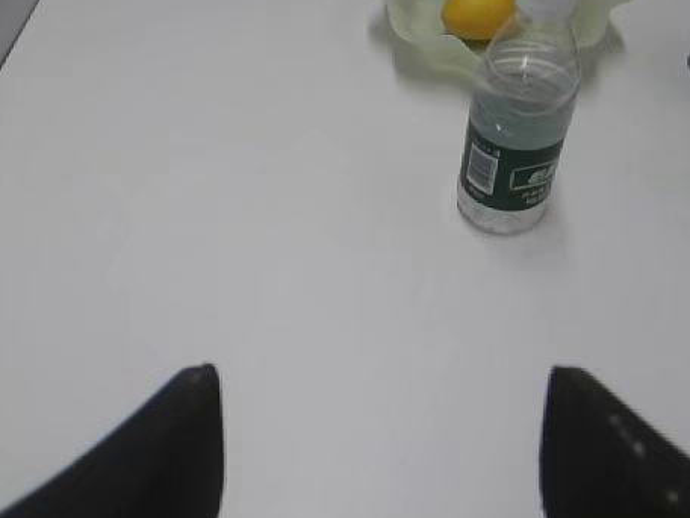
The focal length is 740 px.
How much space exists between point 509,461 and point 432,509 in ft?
0.156

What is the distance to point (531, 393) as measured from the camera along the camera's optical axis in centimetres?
40.8

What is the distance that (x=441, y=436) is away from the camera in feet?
1.288

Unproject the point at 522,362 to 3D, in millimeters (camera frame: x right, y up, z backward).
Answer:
(100, -58, -419)

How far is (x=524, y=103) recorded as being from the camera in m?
0.400

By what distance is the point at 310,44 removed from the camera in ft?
2.006

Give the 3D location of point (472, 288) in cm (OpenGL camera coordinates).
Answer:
(7.8, -1.8, -45.3)

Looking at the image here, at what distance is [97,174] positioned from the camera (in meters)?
0.517

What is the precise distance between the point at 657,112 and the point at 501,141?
0.203 metres

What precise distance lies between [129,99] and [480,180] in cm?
28.3

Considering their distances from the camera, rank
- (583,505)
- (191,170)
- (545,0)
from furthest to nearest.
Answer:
1. (191,170)
2. (545,0)
3. (583,505)

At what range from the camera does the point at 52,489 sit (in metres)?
0.084

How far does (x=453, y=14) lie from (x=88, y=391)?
1.270ft

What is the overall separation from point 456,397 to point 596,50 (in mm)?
348

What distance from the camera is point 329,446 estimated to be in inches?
15.38

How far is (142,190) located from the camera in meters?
0.507

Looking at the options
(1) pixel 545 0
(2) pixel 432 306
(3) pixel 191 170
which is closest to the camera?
(1) pixel 545 0

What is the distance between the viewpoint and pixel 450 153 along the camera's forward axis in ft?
1.728

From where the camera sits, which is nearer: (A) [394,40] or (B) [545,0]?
(B) [545,0]

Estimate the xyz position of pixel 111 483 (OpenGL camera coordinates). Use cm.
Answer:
(-2.6, -2.5, -8.5)

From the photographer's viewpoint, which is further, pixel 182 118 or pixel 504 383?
pixel 182 118

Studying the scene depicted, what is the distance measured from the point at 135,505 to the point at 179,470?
15mm
